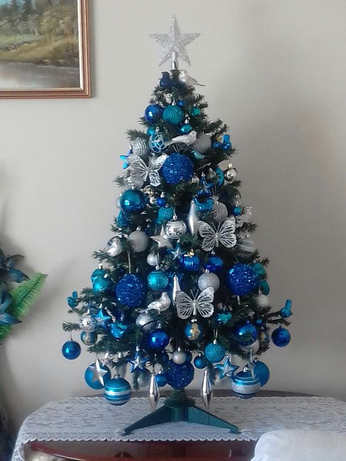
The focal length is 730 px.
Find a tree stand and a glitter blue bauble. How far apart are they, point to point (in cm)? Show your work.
Tree stand: pixel (179, 414), depth ≈ 181.3 cm
Glitter blue bauble: pixel (177, 168), depth ≈ 167.4 cm
Offset across the image ≈ 59.5 cm
Depth offset = 181.3 - 167.4 = 13.9 cm
Straight-line distance = √(offset across the image² + depth offset²) = √(59.5² + 13.9²) = 61.1 cm
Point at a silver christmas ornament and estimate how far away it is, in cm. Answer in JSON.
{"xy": [153, 392], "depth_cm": 172.2}
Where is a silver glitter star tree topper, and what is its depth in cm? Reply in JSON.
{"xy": [174, 44], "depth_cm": 179.3}
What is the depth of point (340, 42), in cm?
210.4
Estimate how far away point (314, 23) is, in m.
2.101
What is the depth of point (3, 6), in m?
2.057
